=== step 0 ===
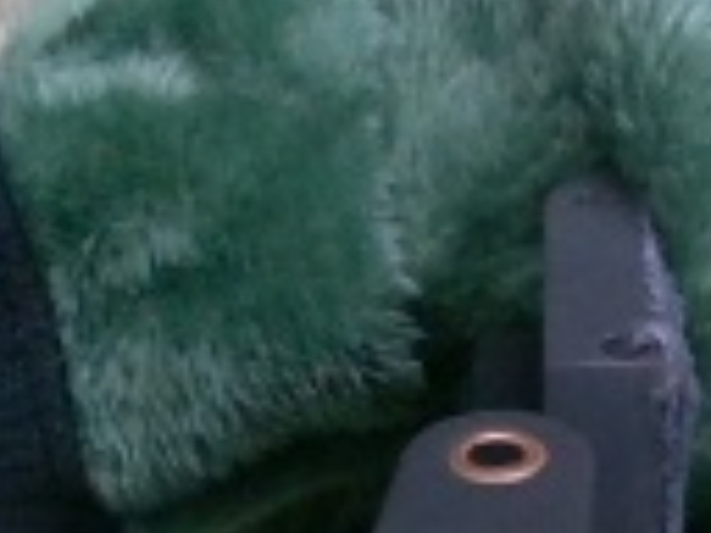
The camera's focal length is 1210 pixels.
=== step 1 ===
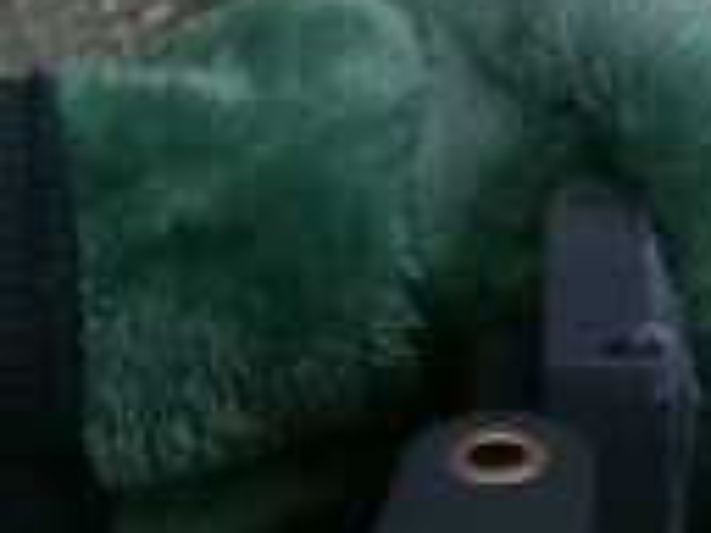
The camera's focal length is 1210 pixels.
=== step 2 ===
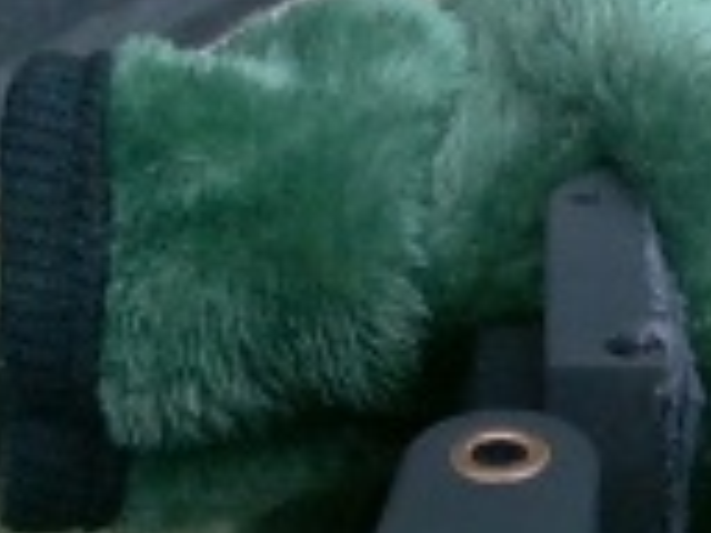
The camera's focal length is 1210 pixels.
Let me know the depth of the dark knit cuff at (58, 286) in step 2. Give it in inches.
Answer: It's 4.5 inches away.
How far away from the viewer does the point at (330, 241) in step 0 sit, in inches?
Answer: 4.6 inches from the camera.
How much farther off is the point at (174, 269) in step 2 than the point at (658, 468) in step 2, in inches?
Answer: The gap is 1.5 inches.
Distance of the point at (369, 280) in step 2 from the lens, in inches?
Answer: Somewhere near 4.4 inches.
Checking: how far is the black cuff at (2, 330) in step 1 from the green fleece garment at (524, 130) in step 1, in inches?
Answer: Around 1.9 inches, point to point.
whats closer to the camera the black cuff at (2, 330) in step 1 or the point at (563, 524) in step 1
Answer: That's the point at (563, 524) in step 1.
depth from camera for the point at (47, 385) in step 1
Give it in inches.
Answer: It's roughly 4.2 inches from the lens.
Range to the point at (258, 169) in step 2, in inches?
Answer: The point at (258, 169) in step 2 sits about 4.7 inches away.
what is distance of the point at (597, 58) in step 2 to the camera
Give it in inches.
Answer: It's about 4.4 inches away.
